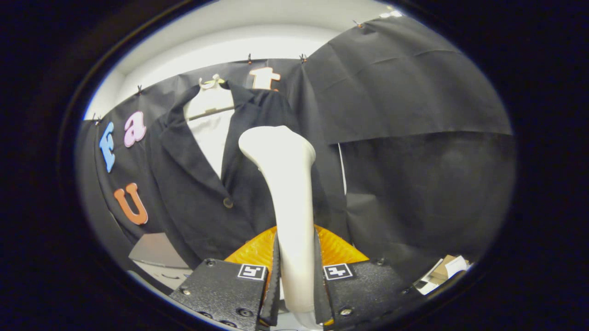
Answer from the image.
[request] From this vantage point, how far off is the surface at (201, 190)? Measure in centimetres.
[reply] 25.9 centimetres
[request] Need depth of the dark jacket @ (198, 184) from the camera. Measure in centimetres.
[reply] 25.7 centimetres
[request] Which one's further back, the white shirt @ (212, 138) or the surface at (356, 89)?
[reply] The surface at (356, 89)
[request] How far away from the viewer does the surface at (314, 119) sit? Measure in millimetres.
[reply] 950 millimetres
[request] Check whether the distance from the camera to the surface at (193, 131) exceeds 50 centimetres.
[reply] No
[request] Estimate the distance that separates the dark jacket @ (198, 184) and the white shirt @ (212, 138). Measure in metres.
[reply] 0.121 metres
